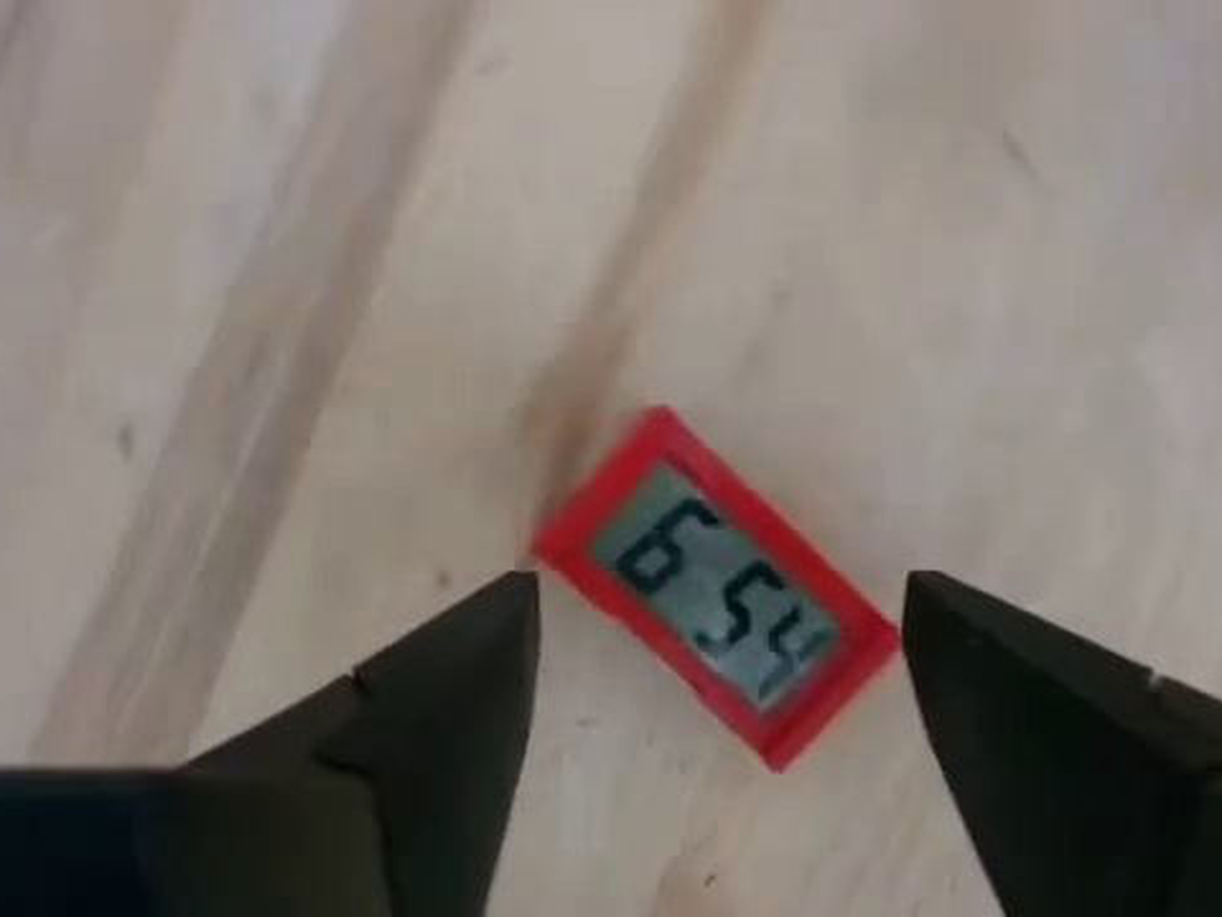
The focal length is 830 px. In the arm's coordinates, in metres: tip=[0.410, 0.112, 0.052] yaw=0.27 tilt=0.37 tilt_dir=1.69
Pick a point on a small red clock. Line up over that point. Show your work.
Small red clock: pixel (668, 543)
Spot straight below the gripper: (699, 580)
Error right in the image ~ -0.006 m
Error up in the image ~ 0.006 m
Image right, in the arm's axes = (cos(yaw), sin(yaw)) = (cos(0.27), sin(0.27)) = (0.964, 0.267)
Image up, in the arm's axes = (-sin(yaw), cos(yaw)) = (-0.267, 0.964)
Move = error right * image right + error up * image up = -0.006 * (0.964, 0.267) + 0.006 * (-0.267, 0.964) = (-0.007, 0.004) m
Goal = tip + move = (0.410, 0.112) + (-0.007, 0.004) = (0.403, 0.116) m
Distance to move = sqrt((-0.007)**2 + 0.004**2) = 0.008 m
Lined up already (within 0.02 m)? 0.008 < 0.02, so yes
